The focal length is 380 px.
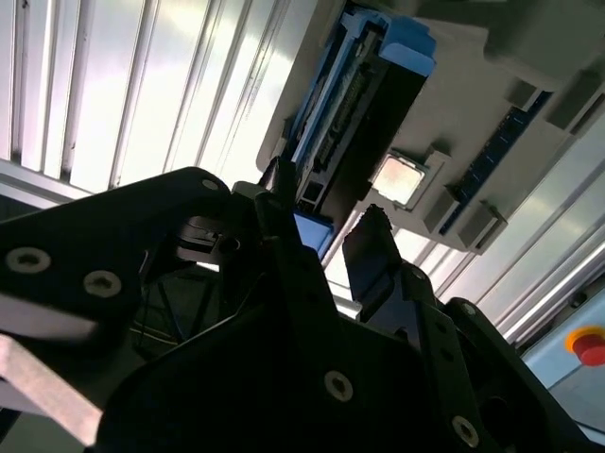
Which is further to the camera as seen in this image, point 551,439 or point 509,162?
point 509,162

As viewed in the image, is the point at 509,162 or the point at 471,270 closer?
the point at 509,162

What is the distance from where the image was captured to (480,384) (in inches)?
3.80

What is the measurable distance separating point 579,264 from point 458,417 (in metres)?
0.37

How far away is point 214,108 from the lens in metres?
0.28

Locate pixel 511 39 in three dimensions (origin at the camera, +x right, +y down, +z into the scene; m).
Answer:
(0.071, -0.063, 0.125)

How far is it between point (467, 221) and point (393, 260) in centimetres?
22.2

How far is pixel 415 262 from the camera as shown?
35.6cm

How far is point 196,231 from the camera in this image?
0.331 ft

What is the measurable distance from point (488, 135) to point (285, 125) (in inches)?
5.96

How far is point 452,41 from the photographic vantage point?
0.809ft

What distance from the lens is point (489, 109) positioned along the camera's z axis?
0.882ft

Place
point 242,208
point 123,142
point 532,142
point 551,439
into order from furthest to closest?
point 123,142
point 532,142
point 242,208
point 551,439

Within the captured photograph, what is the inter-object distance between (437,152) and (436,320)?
21.1 cm

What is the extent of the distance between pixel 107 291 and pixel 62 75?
0.28 meters

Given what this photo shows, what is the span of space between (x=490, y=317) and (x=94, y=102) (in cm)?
41.9

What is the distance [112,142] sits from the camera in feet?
0.99

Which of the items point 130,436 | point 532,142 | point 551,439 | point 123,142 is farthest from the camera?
point 123,142

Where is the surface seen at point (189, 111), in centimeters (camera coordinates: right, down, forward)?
(-8.5, -8.7, 28.7)

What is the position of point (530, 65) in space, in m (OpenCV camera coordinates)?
(0.078, -0.054, 0.126)

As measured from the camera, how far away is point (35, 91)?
28.1 cm

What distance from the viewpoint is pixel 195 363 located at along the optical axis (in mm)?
65

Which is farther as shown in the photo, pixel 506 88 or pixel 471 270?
pixel 471 270
